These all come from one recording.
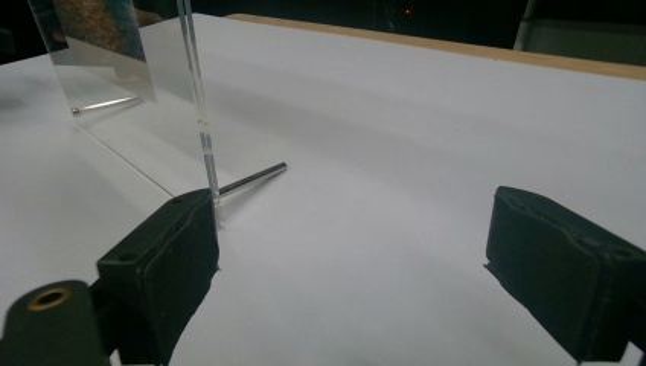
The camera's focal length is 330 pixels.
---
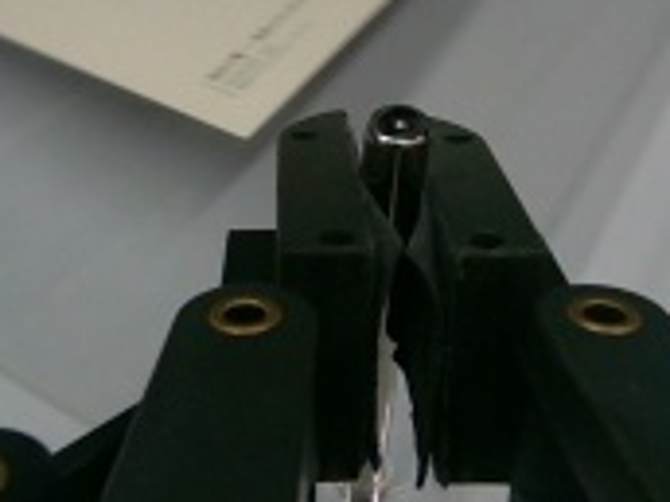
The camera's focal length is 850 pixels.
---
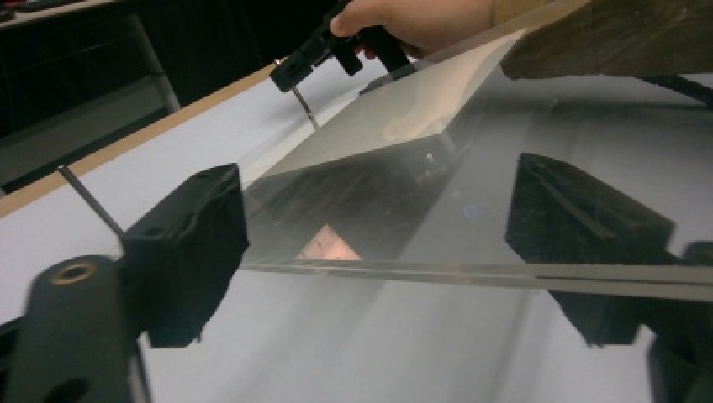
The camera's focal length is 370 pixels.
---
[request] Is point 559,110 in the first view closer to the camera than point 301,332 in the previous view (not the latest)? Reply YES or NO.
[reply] NO.
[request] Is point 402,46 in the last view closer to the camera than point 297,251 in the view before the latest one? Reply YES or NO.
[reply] NO.
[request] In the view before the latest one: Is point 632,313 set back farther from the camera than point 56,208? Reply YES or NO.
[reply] NO.
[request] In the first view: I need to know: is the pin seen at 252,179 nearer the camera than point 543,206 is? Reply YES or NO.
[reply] NO.
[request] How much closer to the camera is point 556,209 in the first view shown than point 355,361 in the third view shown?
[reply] 9 cm.
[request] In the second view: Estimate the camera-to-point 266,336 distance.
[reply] Approx. 7 cm.
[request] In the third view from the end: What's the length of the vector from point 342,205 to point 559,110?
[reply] Approx. 22 cm.
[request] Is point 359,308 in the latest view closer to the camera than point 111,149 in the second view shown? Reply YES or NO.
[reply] YES.
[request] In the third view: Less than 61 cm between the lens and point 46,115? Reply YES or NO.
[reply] NO.
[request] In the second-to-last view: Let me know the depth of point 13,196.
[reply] Approx. 22 cm.
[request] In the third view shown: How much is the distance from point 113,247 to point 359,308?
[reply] Approx. 19 cm.
